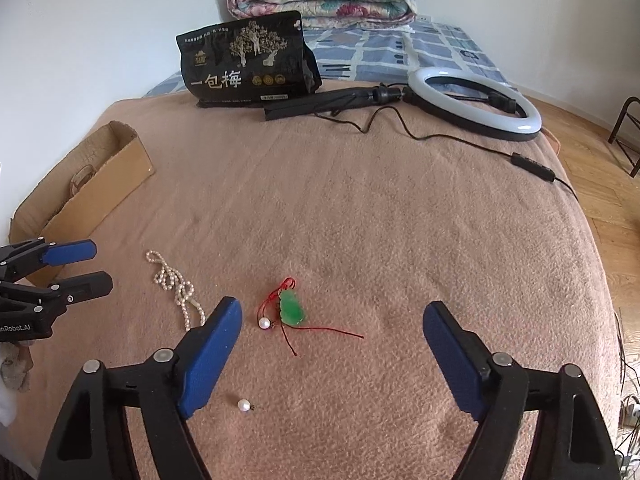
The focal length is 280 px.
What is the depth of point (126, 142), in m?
0.35
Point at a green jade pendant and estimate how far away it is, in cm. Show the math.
Pixel: (291, 311)
Endpoints: (281, 291), (297, 325)
Size in the image = sqrt((297 - 281)^2 + (325 - 291)^2) = 38 px
Physical size ≈ 2.9 cm
Distance from the camera = focal length * physical size / size in the image = 280 * 2.9 / 38 = 21.4 cm
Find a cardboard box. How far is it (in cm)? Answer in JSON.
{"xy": [103, 169], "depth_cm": 25.2}
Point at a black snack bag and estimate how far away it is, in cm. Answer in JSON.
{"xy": [258, 60], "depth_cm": 35.2}
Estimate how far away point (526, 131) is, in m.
0.32
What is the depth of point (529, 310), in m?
0.18
